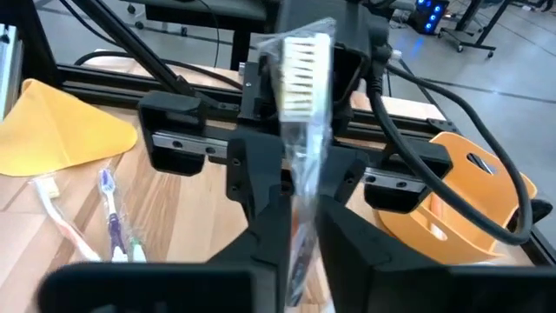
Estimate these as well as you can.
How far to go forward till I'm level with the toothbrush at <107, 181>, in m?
About 0.22 metres, forward only.
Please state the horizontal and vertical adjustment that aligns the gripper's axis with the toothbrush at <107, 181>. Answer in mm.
The sideways and vertical offset from the gripper's axis to the toothbrush at <107, 181> is 223 millimetres to the left and 93 millimetres down.
